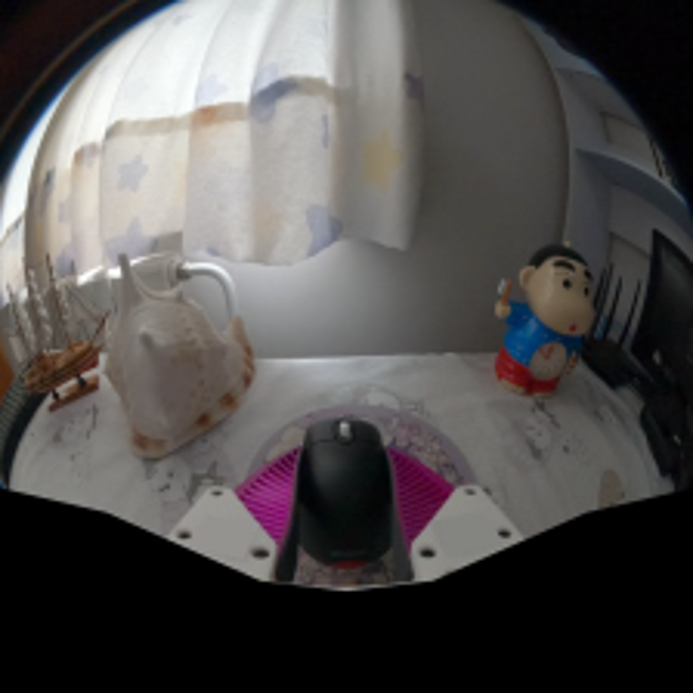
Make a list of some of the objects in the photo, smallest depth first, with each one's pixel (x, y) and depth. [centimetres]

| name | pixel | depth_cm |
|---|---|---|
| large conch seashell | [174, 375] | 21.2 |
| round floral mat | [406, 431] | 28.3 |
| cartoon boy figurine | [542, 344] | 29.6 |

